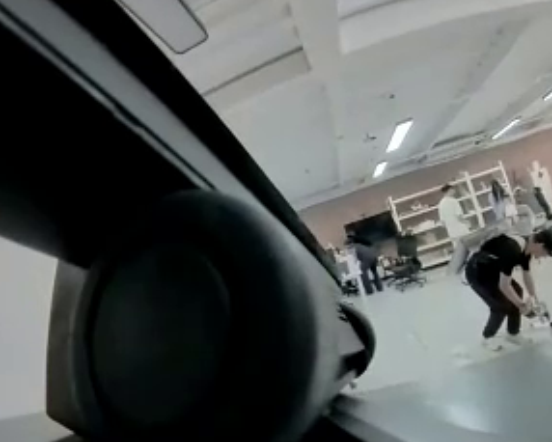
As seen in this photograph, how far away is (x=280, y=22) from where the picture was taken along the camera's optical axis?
178.9cm

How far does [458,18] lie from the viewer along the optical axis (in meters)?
1.759

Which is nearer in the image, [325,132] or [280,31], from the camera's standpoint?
[280,31]

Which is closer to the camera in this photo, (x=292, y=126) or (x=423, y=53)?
(x=423, y=53)

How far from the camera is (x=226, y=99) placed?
7.519 feet

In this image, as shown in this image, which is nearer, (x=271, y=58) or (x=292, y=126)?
(x=271, y=58)

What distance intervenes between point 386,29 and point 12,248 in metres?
2.495

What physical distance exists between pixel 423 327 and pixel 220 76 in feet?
11.354

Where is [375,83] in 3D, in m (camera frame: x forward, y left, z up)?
(2.924, -1.063, 1.457)

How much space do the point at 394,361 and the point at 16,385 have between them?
3.010 m

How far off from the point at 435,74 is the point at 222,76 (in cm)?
243.0

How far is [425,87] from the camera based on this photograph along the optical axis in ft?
10.710

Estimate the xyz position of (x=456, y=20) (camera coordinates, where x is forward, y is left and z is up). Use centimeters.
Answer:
(178.7, -134.7, 149.3)

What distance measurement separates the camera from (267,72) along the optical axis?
221.1cm

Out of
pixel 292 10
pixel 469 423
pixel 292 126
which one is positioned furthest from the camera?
pixel 292 126

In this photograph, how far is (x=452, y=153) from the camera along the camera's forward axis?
6.093 metres

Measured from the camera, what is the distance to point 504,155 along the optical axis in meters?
5.724

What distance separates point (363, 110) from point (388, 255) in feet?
11.532

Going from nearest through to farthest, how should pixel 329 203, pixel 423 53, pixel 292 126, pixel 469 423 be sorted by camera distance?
pixel 469 423 → pixel 423 53 → pixel 292 126 → pixel 329 203

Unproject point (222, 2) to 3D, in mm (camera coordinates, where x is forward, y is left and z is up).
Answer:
(1481, 280, 1279)

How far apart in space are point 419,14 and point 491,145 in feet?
18.104

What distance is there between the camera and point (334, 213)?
6658 mm

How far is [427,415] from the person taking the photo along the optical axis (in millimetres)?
1353
